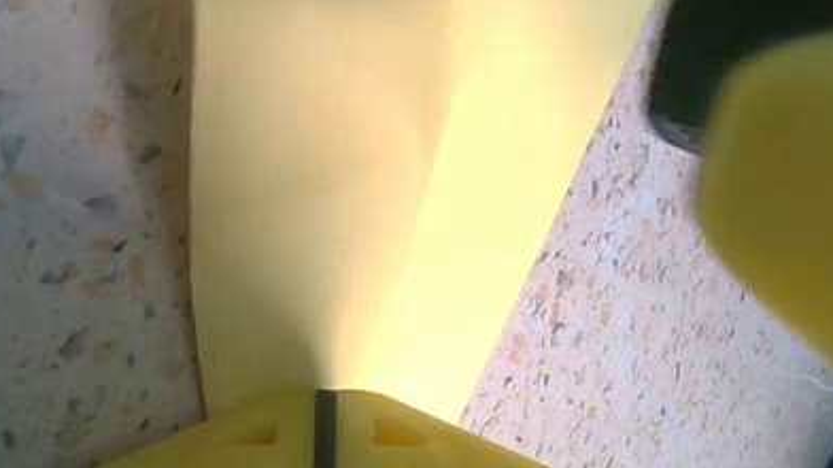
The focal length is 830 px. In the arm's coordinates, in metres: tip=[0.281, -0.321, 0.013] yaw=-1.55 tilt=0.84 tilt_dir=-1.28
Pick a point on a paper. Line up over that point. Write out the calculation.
Paper: pixel (406, 77)
Where the gripper would land: (303, 419)
Error right in the image ≈ 0.015 m
Error up in the image ≈ 0.039 m
Image right, in the arm's axes = (cos(yaw), sin(yaw)) = (cos(-1.55), sin(-1.55)) = (0.021, -1.000)
Image up, in the arm's axes = (-sin(yaw), cos(yaw)) = (1.000, 0.021)
Move = error right × image right + error up × image up = 0.015 × (0.021, -1.000) + 0.039 × (1.000, 0.021) = (0.039, -0.014) m
New position = tip + move = (0.281, -0.321) + (0.039, -0.014) = (0.320, -0.335) m
Length of the move = √(0.039² + (-0.014)²) = 0.041 m
Already lined up (within 0.02 m)? 0.041 ≥ 0.02, so no
